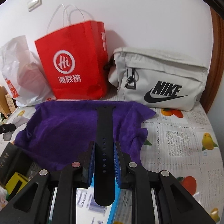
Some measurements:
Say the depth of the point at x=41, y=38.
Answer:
Approx. 23.8 cm
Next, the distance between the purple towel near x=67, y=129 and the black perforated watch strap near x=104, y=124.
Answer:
Approx. 19.2 cm
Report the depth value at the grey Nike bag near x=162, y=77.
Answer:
Approx. 26.7 cm
